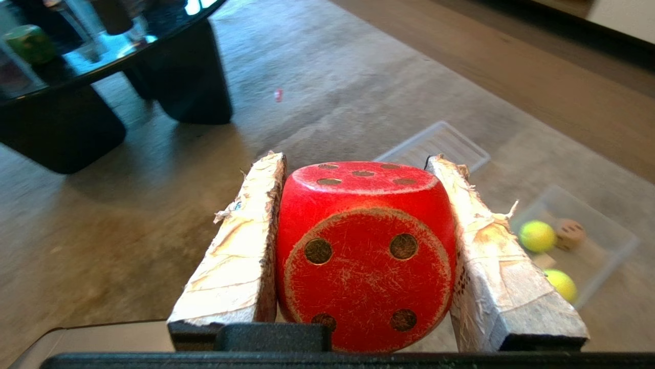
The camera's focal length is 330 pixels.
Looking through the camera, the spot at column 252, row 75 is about 125 centimetres away.
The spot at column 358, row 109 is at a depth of 108 centimetres.
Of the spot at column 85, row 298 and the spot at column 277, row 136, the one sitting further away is the spot at column 277, row 136.
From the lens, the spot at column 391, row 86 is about 113 centimetres away.
